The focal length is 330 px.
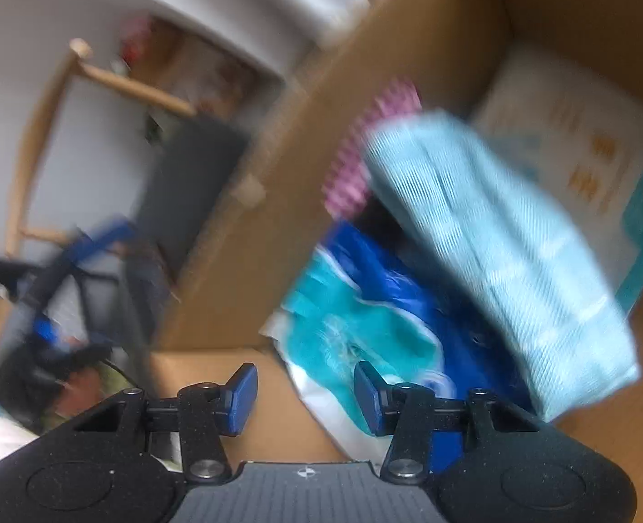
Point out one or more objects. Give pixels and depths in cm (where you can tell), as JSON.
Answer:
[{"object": "blue-and-teal soft pack", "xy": [355, 325]}, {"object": "folded light-blue towel", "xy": [500, 261]}, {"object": "white packet", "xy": [573, 130], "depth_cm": 13.4}, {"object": "open cardboard box", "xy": [264, 198], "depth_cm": 16.3}]

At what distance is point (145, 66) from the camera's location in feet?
2.991

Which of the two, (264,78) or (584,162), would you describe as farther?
(264,78)

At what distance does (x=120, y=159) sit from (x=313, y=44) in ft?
3.160

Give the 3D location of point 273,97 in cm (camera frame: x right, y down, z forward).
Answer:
(-15.8, -56.7, 107.2)

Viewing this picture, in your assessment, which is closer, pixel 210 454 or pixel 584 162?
pixel 210 454

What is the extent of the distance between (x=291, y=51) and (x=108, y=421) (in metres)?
1.178

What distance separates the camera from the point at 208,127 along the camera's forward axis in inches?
19.22

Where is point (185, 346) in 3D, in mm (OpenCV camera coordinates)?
(-77, 47, 178)

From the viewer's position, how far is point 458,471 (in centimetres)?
5.2

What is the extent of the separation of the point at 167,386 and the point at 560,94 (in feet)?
0.865

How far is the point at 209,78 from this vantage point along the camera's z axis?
1070 mm

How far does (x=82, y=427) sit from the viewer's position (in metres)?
0.059

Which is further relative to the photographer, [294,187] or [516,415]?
[294,187]

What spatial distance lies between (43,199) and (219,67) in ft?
3.118

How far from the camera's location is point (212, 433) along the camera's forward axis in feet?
0.214

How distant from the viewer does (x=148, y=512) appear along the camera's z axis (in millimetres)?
39

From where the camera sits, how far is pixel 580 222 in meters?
0.133
